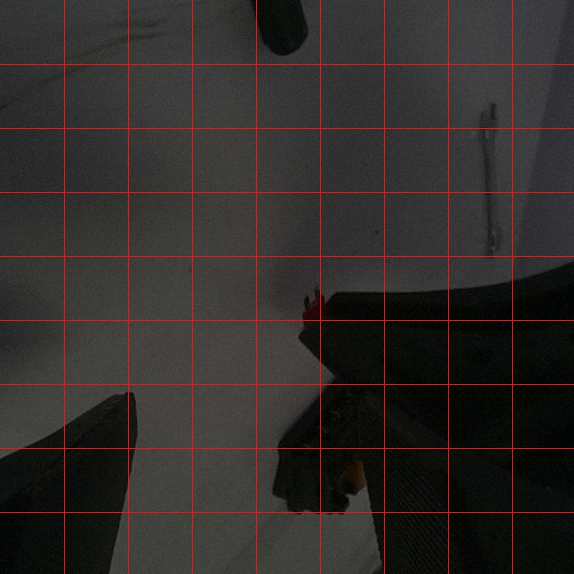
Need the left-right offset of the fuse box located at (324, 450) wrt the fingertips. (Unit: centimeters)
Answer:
4.6 centimeters to the right
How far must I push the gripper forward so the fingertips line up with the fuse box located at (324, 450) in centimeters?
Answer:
5.3 centimeters
